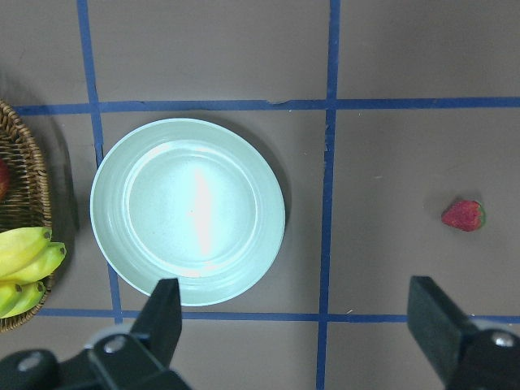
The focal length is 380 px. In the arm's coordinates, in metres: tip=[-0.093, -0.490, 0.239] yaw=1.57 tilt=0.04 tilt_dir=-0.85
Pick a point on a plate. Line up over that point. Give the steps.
Plate: at (187, 201)
Going straight down, the gripper lands at: (289, 177)
Offset right in the picture ≈ -0.107 m
Offset up in the picture ≈ -0.023 m
Picture right, in the arm's axes = (cos(yaw), sin(yaw)) = (cos(1.57), sin(1.57)) = (0.001, 1.000)
Picture up, in the arm's axes = (-sin(yaw), cos(yaw)) = (-1.000, 0.001)
Move = offset right * picture right + offset up * picture up = -0.107 * (0.001, 1.000) + (-0.023) * (-1.000, 0.001) = (0.023, -0.107) m
Goal = tip + move = (-0.093, -0.490) + (0.023, -0.107) = (-0.070, -0.597) m
Distance to move = sqrt(0.023^2 + (-0.107)^2) = 0.109 m
Lined up to begin with (within 0.02 m)? 0.109 >= 0.02, so no
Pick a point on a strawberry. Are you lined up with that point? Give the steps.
Strawberry: at (465, 215)
Going straight down, the gripper lands at: (289, 177)
Offset right in the picture ≈ 0.172 m
Offset up in the picture ≈ -0.036 m
Picture right, in the arm's axes = (cos(yaw), sin(yaw)) = (cos(1.57), sin(1.57)) = (0.001, 1.000)
Picture up, in the arm's axes = (-sin(yaw), cos(yaw)) = (-1.000, 0.001)
Move = offset right * picture right + offset up * picture up = 0.172 * (0.001, 1.000) + (-0.036) * (-1.000, 0.001) = (0.036, 0.172) m
Goal = tip + move = (-0.093, -0.490) + (0.036, 0.172) = (-0.057, -0.318) m
Distance to move = sqrt(0.036^2 + 0.172^2) = 0.176 m
Lined up (within 0.02 m)? 0.176 >= 0.02, so no
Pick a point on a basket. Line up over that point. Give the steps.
Basket: at (26, 203)
Going straight down, the gripper lands at: (289, 177)
Offset right in the picture ≈ -0.282 m
Offset up in the picture ≈ -0.023 m
Picture right, in the arm's axes = (cos(yaw), sin(yaw)) = (cos(1.57), sin(1.57)) = (0.001, 1.000)
Picture up, in the arm's axes = (-sin(yaw), cos(yaw)) = (-1.000, 0.001)
Move = offset right * picture right + offset up * picture up = -0.282 * (0.001, 1.000) + (-0.023) * (-1.000, 0.001) = (0.023, -0.282) m
Goal = tip + move = (-0.093, -0.490) + (0.023, -0.282) = (-0.070, -0.772) m
Distance to move = sqrt(0.023^2 + (-0.282)^2) = 0.283 m
Lined up to begin with (within 0.02 m)? 0.283 >= 0.02, so no
